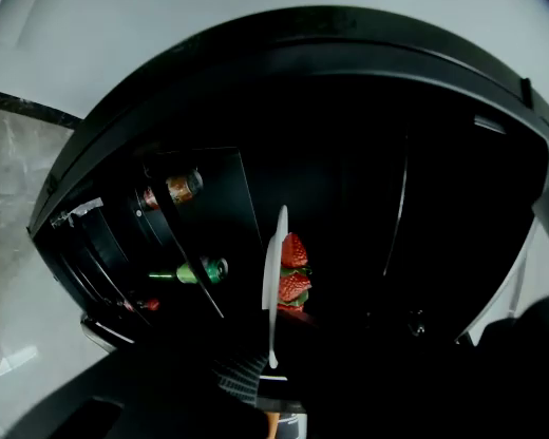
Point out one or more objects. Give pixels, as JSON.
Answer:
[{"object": "strawberries", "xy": [294, 270]}, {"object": "plate", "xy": [273, 282]}]

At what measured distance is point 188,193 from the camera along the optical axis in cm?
28.2

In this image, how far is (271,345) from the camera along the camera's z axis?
0.090m

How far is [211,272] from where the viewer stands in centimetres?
31.3

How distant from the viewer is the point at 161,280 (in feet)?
1.117

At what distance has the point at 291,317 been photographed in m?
0.090

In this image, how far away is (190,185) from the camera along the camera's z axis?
27.9 cm

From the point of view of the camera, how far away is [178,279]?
33.7 centimetres

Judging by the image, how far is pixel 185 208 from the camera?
1.029 feet
